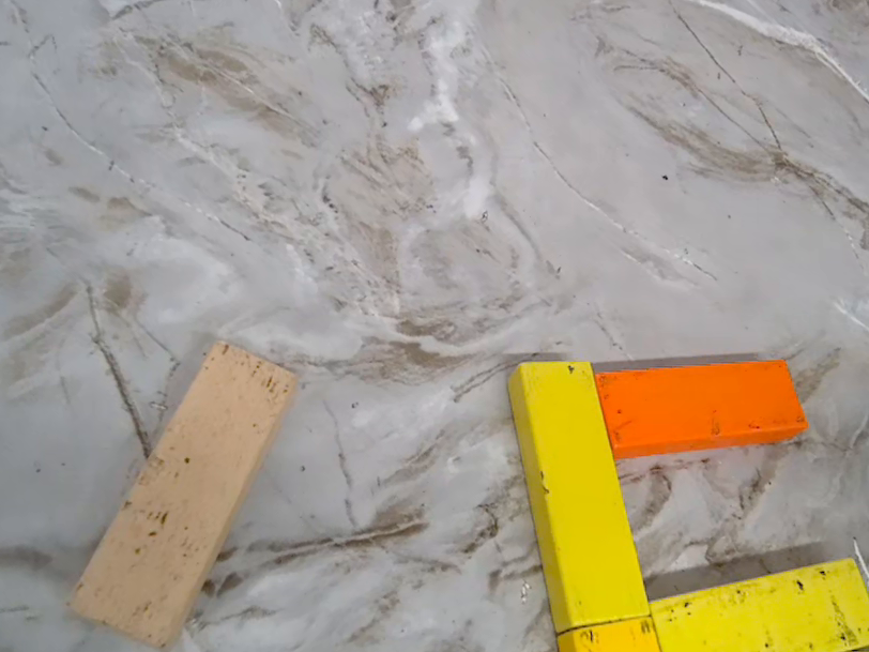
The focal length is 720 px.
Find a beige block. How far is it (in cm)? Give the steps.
Location: (185, 496)
Endpoints: (119, 631), (252, 354)
Span in pixels = sqrt((252 - 119)^2 + (631 - 354)^2) = 307 px
Real span ≈ 8.7 cm
Distance = focal length * real span / span in pixels = 720 * 8.7 / 307 = 20.4 cm
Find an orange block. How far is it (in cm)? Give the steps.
Location: (694, 405)
Endpoints: (698, 365), (706, 449)
Span in pixels = sqrt((706 - 698)^2 + (449 - 365)^2) = 84 px
Real span ≈ 3.2 cm
Distance = focal length * real span / span in pixels = 720 * 3.2 / 84 = 27.4 cm
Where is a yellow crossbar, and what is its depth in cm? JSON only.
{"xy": [763, 624], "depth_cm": 24.9}
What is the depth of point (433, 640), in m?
0.231
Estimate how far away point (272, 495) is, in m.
0.235
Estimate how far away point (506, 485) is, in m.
0.259
